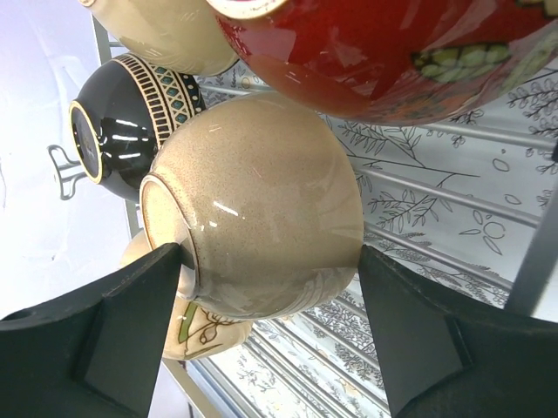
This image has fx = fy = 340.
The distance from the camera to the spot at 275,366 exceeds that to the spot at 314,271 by 19.6 cm.
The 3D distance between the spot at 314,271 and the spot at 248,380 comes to 30.4 cm.
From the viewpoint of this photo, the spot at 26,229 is 33.2 cm away.
